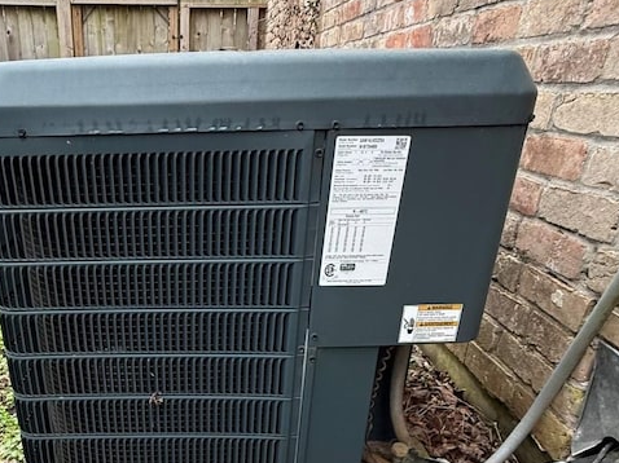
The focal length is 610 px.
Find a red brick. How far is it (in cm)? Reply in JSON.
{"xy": [570, 61], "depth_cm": 117.9}
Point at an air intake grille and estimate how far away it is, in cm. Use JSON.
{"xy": [150, 320], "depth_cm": 102.5}
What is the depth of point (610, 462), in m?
1.096
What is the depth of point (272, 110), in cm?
90.7
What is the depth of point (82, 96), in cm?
89.8
